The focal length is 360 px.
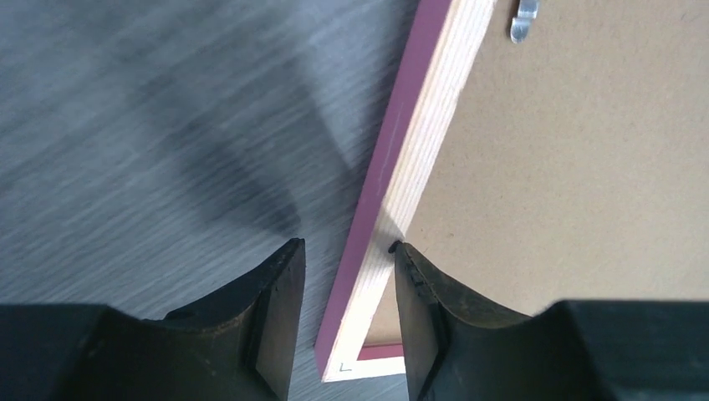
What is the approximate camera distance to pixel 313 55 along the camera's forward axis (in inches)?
4.67

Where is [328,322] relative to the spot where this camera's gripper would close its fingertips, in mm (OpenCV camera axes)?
(-10, 42, 31)

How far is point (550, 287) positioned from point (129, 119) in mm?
246

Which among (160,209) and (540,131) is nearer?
(160,209)

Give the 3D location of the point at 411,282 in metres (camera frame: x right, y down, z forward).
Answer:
(0.016, 0.022, 0.099)

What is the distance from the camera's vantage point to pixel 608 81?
0.158 m

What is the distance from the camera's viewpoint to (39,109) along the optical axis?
0.104 m

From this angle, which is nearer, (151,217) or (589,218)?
(151,217)

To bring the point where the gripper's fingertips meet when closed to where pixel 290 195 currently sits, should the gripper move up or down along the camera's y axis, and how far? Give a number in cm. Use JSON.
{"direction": "up", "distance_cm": 2.1}

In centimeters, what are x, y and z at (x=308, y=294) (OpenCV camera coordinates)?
(-2.2, 4.4, 17.5)

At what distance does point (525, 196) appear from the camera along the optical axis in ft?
0.592

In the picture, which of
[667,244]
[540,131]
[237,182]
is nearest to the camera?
[237,182]

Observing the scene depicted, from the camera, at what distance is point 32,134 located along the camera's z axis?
106 millimetres

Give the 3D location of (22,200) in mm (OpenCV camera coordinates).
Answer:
(-107, -1, 115)

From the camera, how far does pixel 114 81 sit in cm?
10.5

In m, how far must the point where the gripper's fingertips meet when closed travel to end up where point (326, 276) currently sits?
0.030

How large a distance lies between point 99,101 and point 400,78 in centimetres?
9.6

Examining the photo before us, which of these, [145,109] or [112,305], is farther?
[112,305]

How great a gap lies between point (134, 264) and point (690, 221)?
327 millimetres

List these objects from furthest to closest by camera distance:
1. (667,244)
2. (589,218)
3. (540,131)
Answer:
(667,244) → (589,218) → (540,131)

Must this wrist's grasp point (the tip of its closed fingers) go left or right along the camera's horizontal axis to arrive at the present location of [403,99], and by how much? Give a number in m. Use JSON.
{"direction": "right", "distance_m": 0.020}

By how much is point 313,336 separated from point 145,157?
4.83 inches

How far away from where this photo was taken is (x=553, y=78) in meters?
0.150

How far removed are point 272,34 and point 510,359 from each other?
108mm

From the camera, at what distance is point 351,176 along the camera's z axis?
0.147 meters

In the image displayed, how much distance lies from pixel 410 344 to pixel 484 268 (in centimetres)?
11.3

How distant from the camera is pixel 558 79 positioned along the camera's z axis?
15.1 centimetres
